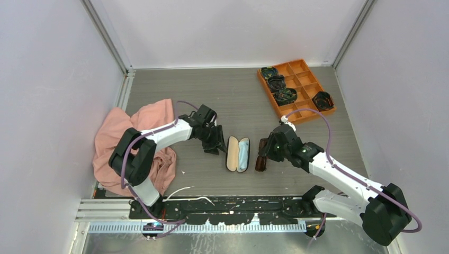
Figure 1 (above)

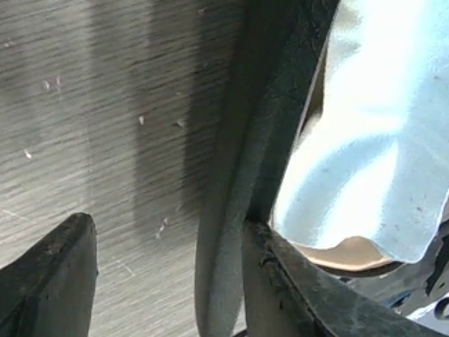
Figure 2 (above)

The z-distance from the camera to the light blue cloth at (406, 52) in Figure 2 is 181 mm.
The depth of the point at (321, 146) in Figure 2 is 194 mm.
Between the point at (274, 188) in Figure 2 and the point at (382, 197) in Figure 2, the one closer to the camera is the point at (274, 188) in Figure 2.
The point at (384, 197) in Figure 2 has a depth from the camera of 207 mm.
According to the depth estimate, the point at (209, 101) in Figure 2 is 187 mm from the camera.
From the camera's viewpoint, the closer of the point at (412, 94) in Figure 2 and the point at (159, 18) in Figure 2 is the point at (159, 18) in Figure 2.
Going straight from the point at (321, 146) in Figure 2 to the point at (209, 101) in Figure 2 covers 39 mm.
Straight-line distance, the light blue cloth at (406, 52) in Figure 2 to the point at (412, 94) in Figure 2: 14 mm.
